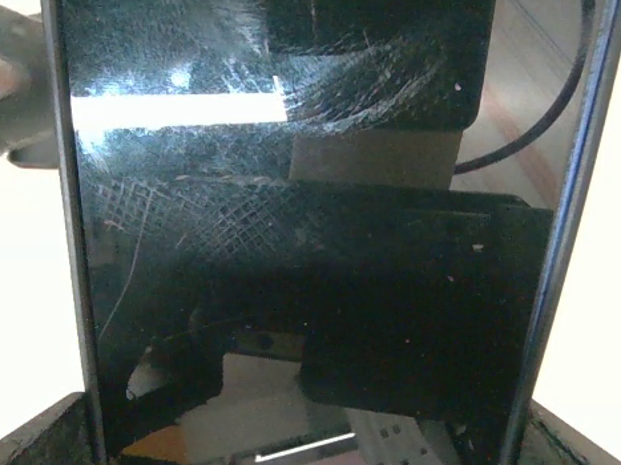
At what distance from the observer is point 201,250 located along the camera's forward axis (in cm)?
8.5

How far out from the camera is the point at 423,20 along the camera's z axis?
0.074 m

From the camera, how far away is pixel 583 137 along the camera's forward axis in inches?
3.01

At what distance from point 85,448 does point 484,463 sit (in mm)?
71

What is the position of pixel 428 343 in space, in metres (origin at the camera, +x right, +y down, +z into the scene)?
(0.020, 0.018, 0.087)

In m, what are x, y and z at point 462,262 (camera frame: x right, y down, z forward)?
(0.024, 0.005, 0.083)

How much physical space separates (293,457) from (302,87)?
64mm

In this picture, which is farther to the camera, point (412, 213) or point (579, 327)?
point (579, 327)

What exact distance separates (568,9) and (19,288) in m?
0.408

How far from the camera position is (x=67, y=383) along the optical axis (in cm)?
33.3

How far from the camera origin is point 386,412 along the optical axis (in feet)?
0.297

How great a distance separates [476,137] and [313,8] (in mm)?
30

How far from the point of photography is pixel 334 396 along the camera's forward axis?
90 mm

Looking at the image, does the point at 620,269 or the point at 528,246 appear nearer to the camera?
the point at 528,246

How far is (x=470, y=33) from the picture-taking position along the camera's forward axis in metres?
0.075

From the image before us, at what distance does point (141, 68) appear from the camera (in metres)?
0.078

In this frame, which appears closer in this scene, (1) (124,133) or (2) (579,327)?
(1) (124,133)

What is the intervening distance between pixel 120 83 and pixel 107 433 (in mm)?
61

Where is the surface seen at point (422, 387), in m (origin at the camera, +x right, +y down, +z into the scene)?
(0.019, 0.026, 0.089)

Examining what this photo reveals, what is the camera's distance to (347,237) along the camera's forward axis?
0.274 ft

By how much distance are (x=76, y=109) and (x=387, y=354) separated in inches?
2.50
